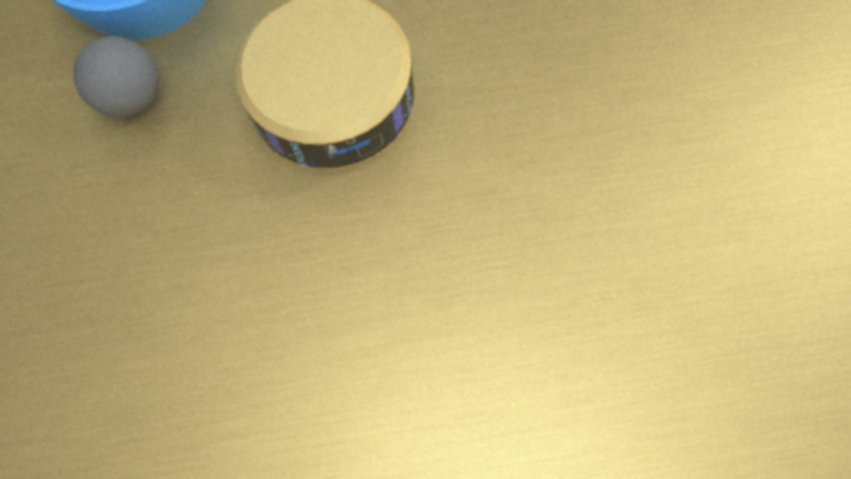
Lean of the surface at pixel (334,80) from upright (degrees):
90
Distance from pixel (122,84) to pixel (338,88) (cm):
11
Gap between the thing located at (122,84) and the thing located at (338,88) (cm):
4
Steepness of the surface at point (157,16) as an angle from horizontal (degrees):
75
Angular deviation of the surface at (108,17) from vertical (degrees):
9
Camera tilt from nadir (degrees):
21
